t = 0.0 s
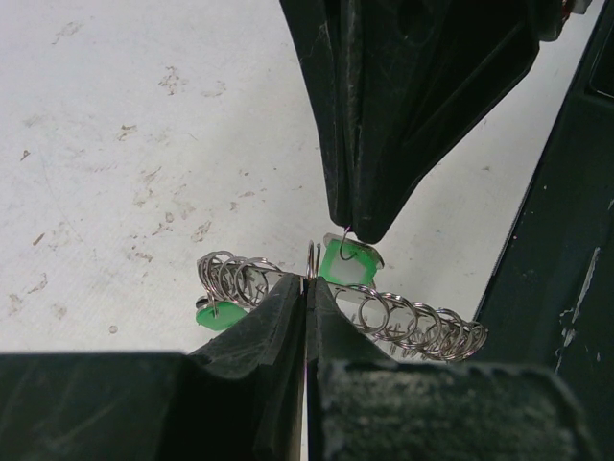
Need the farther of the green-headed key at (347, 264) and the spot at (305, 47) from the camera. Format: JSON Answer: {"value": "green-headed key at (347, 264)"}
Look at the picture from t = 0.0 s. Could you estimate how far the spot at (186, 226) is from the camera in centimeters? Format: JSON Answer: {"value_cm": 35.4}
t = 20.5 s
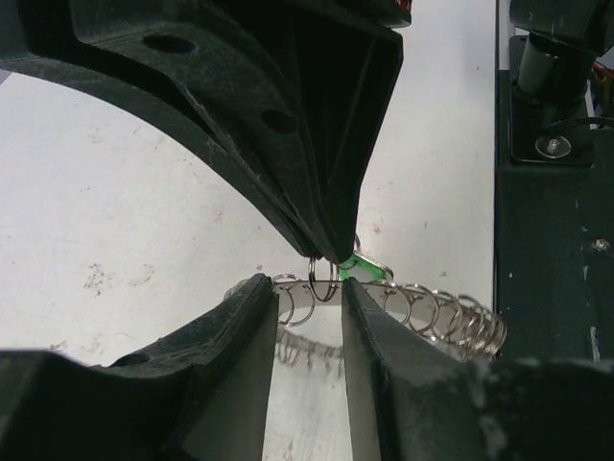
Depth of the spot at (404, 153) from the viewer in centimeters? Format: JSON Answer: {"value_cm": 41.5}
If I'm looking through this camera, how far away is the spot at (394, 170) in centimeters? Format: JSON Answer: {"value_cm": 40.4}
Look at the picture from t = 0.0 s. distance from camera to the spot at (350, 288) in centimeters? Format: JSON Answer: {"value_cm": 15.1}
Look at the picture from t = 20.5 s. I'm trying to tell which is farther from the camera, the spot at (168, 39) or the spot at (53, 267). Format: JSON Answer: {"value": "spot at (53, 267)"}
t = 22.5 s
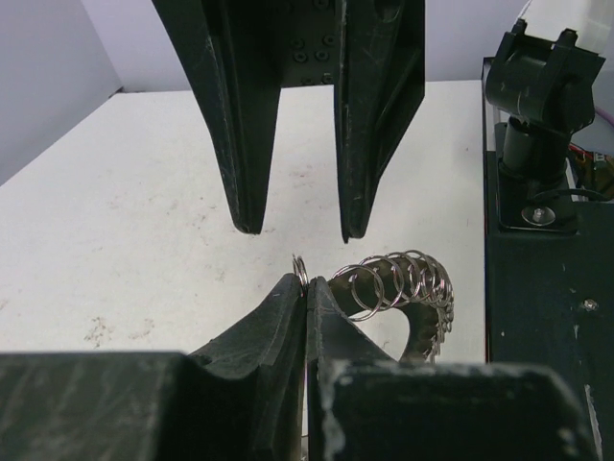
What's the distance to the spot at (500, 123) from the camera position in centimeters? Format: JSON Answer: {"value_cm": 53.1}
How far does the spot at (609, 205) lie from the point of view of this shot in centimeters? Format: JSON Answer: {"value_cm": 40.2}
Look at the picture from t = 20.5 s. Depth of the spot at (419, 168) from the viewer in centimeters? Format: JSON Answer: {"value_cm": 40.1}
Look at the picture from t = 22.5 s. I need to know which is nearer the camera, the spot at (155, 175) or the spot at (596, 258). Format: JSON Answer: {"value": "spot at (596, 258)"}
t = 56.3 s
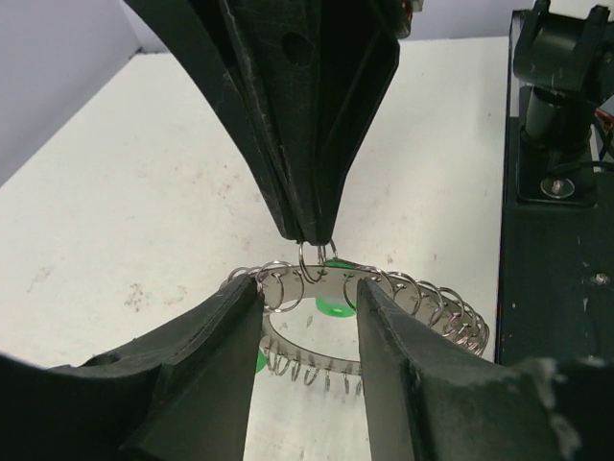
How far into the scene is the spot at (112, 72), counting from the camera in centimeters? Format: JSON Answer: {"value_cm": 84.9}
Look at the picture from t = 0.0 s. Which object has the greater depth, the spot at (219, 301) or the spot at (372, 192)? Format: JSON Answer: {"value": "spot at (219, 301)"}
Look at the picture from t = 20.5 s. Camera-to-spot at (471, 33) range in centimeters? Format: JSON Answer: {"value_cm": 51.0}
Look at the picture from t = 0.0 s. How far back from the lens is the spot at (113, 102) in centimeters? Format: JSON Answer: {"value_cm": 41.1}
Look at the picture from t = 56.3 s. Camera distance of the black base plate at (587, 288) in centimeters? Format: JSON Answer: {"value_cm": 33.7}
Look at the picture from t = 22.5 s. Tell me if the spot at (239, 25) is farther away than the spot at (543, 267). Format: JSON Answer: {"value": false}
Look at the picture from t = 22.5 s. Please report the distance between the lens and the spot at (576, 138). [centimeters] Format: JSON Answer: {"value_cm": 49.6}
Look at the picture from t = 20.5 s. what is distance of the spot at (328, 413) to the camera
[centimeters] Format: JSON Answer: {"value_cm": 28.9}
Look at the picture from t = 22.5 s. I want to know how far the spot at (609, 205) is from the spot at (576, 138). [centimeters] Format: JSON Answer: {"value_cm": 13.1}
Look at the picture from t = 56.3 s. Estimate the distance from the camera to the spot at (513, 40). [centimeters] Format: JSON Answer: {"value_cm": 59.7}
